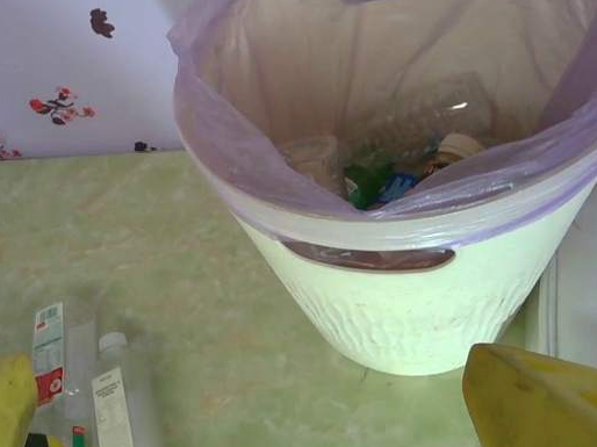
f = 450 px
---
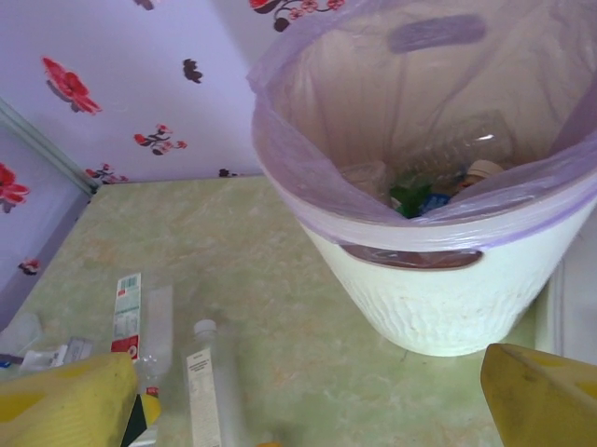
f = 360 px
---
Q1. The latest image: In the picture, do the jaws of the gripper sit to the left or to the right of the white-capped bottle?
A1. right

